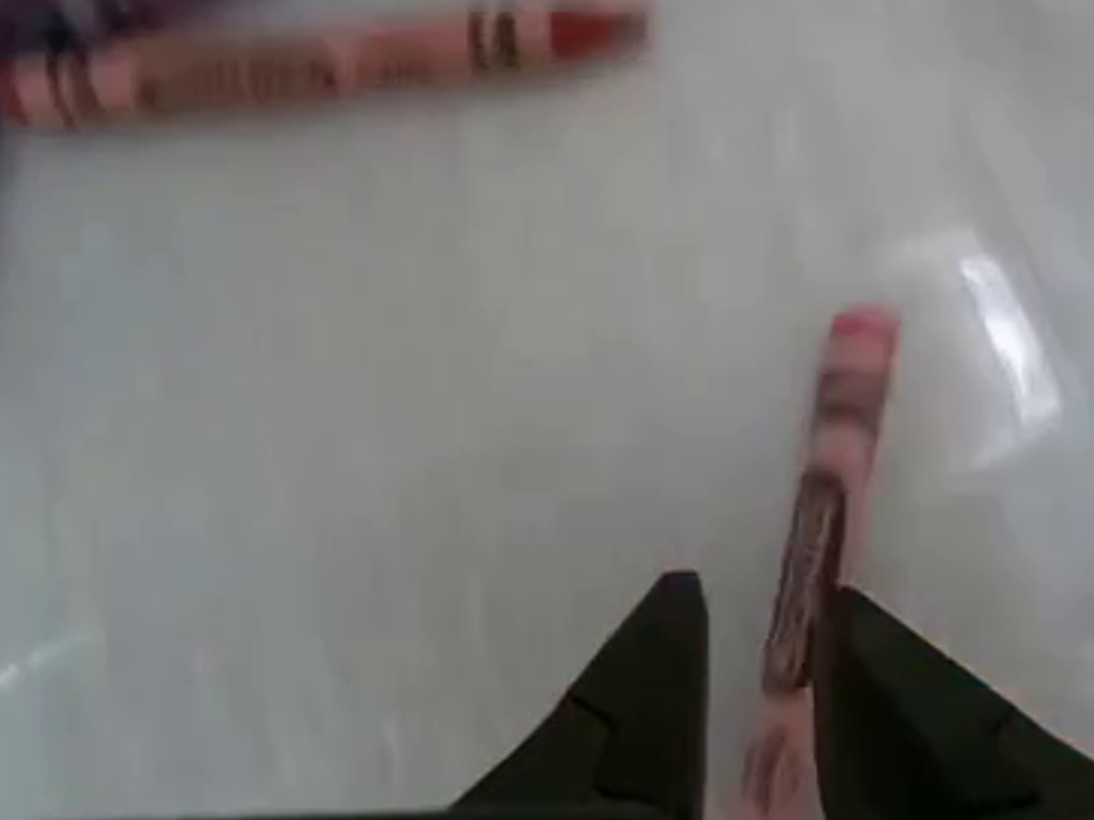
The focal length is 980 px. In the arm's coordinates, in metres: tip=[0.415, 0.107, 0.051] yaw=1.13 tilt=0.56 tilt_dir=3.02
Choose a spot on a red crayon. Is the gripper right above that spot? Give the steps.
Red crayon: pixel (314, 58)
Where the gripper would land: (781, 628)
Offset right in the image: about -0.073 m
Offset up in the image: about 0.091 m
Image right, in the arm's axes = (cos(yaw), sin(yaw)) = (cos(1.13), sin(1.13)) = (0.427, 0.904)
Image up, in the arm's axes = (-sin(yaw), cos(yaw)) = (-0.904, 0.427)
Move = offset right * image right + offset up * image up = -0.073 * (0.427, 0.904) + 0.091 * (-0.904, 0.427) = (-0.113, -0.027) m
Target = tip + move = (0.415, 0.107) + (-0.113, -0.027) = (0.302, 0.080) m
Length of the move = sqrt((-0.113)^2 + (-0.027)^2) = 0.116 m
Lined up (within 0.02 m)? 0.116 >= 0.02, so no
